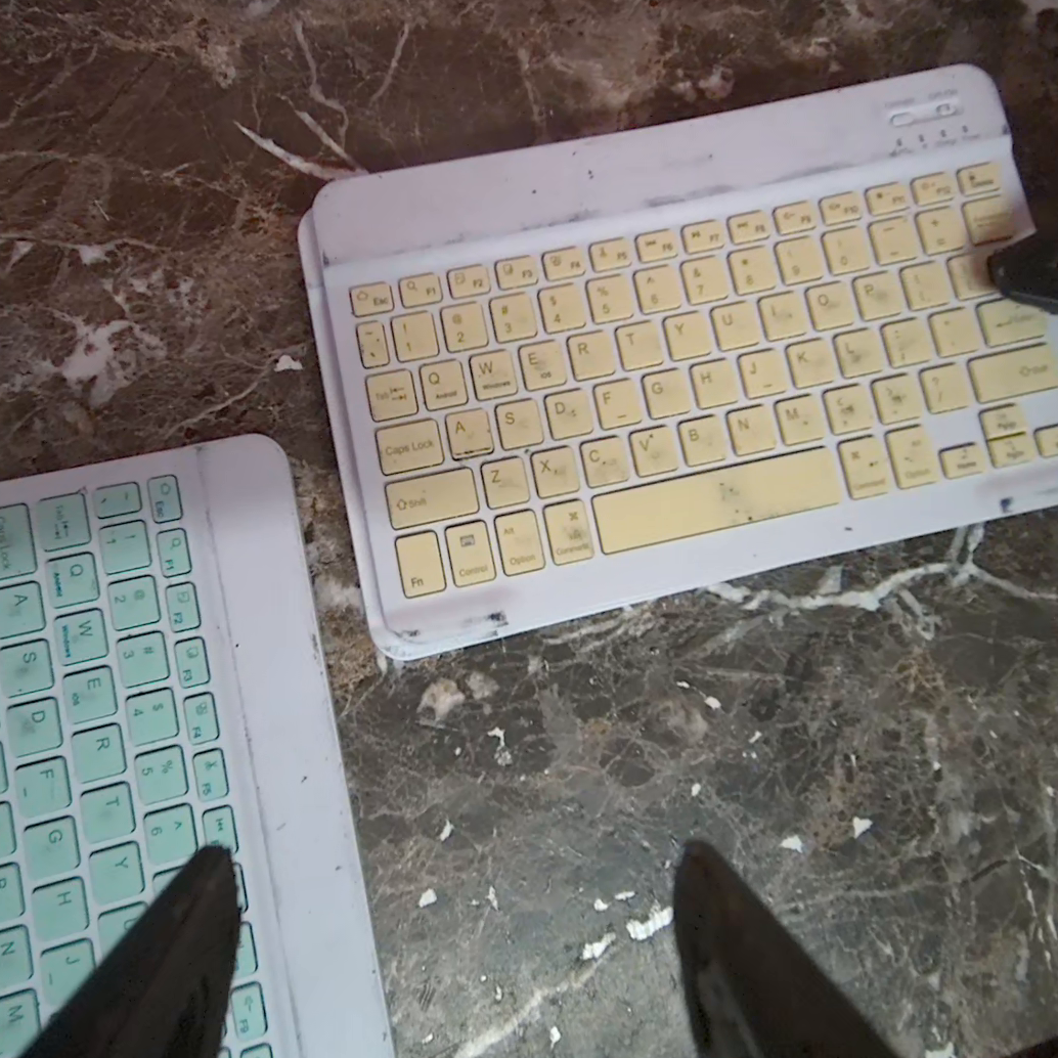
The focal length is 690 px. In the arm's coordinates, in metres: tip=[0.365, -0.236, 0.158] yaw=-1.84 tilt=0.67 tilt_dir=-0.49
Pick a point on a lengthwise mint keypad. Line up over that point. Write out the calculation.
Lengthwise mint keypad: pixel (32, 617)
Where the gripper would land: (378, 732)
Gap right in the picture ≈ -0.109 m
Gap up in the picture ≈ 0.035 m
Picture right, in the arm's axes = (cos(yaw), sin(yaw)) = (cos(-1.84), sin(-1.84)) = (-0.266, -0.964)
Picture up, in the arm's axes = (-sin(yaw), cos(yaw)) = (0.964, -0.266)
Move = gap right × picture right + gap up × picture up = -0.109 × (-0.266, -0.964) + 0.035 × (0.964, -0.266) = (0.063, 0.096) m
New position = tip + move = (0.365, -0.236) + (0.063, 0.096) = (0.428, -0.140) m
Distance to move = √(0.063² + 0.096²) = 0.115 m
Already lined up (within 0.02 m)? 0.115 ≥ 0.02, so no
